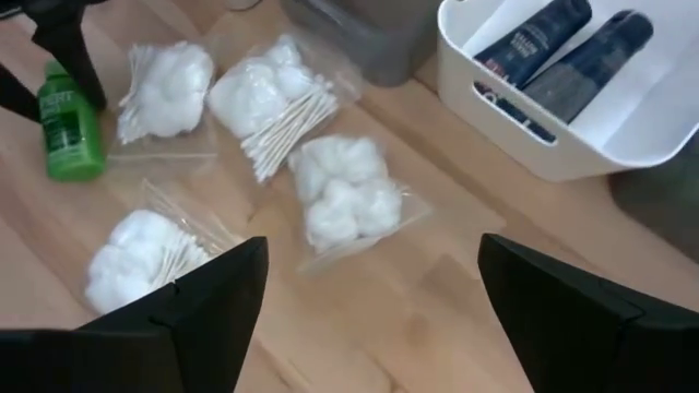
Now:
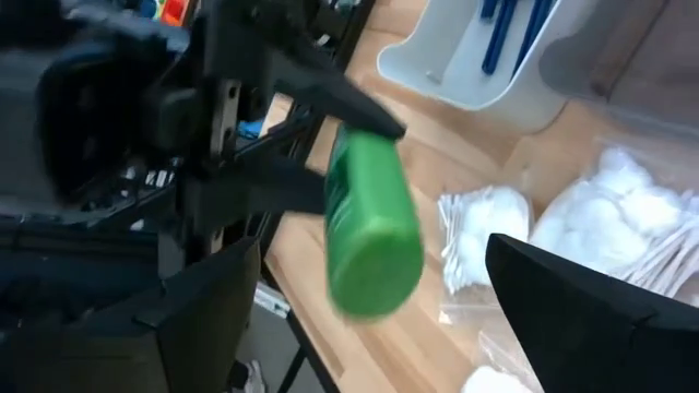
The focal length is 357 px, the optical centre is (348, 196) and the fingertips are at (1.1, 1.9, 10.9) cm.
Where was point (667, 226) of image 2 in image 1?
[301, 91]
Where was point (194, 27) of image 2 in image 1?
out of view
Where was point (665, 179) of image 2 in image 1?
[308, 60]
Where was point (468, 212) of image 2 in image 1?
[156, 61]
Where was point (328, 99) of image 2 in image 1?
out of view
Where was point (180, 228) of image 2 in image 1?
out of view
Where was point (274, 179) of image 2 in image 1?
out of view
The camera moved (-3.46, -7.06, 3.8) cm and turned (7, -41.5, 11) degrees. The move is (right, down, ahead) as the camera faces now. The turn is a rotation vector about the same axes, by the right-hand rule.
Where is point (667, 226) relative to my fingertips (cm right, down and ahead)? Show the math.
Same point in image 1: (301, 91)
Lens distortion: small
Without the rotation = (301, 91) rotated by (-7, 41.5, -11) degrees = (564, 109)
Disparity in y = 109 − 226 = -117 px
Pixels from centre = 109 − 196 = -87 px
Depth = (focal length × move down − pixels from centre × move ahead) ÷ disparity = (357 × (-7.06) − (-87) × 3.8) ÷ (-117) = (-2520.42 − (-330.6)) ÷ (-117) = -2189.82 ÷ (-117) = 18.7 cm
Right of the camera ≈ 17.0 cm
Down from the camera ≈ 1.6 cm
From the fingertips = (right, down, depth) − fingertips = (17.0, 1.6, 18.7) − (1.1, 1.9, 10.9) = (15.9, -0.3, 7.8) cm
Between the fingers? no
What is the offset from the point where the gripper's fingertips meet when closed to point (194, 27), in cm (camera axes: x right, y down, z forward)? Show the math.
Same point in image 1: out of view, so can't triangulate
Depth ≈ 13.5 cm
Right of the camera = (x − centre x) × depth ÷ focal length = (194 − 348) × 13.5 ÷ 357 = -5.8 cm
Down from the camera = (y − centre y) × depth ÷ focal length = (27 − 196) × 13.5 ÷ 357 = -6.4 cm
From the fingertips = (right, down, depth) − fingertips = (-5.8, -6.4, 13.5) − (1.1, 1.9, 10.9) = (-6.9, -8.3, 2.6) cm
Between the fingers? no
